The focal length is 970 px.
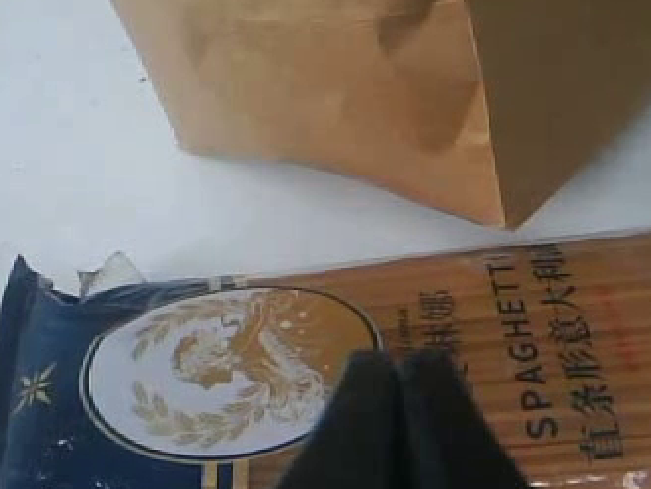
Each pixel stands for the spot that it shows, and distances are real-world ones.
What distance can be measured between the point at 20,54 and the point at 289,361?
0.200 meters

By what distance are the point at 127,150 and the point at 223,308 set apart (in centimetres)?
9.6

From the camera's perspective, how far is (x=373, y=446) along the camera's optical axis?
9.3 centimetres

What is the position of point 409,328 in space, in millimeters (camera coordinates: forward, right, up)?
(245, 21, -21)

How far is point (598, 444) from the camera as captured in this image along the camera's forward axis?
0.217 meters

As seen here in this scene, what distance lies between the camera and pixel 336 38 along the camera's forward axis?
0.732 ft

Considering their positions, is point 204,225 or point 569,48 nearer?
point 569,48

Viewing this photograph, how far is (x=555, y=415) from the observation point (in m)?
0.222

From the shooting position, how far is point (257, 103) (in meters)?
0.261

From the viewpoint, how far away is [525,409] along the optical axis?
22.4 cm

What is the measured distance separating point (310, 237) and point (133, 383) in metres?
0.074

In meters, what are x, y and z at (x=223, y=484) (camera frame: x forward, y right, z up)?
(0.214, -0.021, -0.051)

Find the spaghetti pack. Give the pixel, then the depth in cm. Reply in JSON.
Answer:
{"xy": [547, 363], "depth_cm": 23.2}

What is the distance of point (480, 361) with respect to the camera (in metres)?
0.234

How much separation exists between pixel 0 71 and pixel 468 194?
19.9 centimetres

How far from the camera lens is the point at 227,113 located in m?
0.272

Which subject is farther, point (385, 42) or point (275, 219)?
point (275, 219)

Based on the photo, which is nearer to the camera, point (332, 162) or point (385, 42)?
point (385, 42)
